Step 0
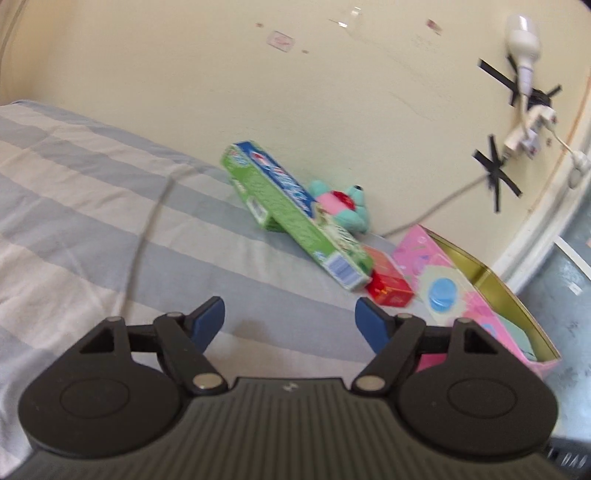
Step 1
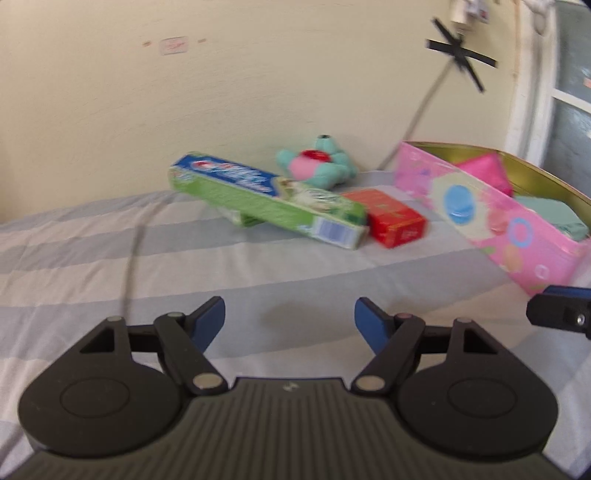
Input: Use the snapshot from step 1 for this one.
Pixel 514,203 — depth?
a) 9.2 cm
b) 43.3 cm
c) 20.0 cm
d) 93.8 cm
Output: c
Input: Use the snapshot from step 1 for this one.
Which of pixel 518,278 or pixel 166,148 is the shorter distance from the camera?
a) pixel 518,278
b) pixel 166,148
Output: a
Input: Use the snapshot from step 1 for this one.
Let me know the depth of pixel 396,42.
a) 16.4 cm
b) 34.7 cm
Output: b
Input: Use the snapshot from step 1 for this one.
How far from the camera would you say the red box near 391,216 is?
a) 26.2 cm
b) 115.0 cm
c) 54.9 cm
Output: a
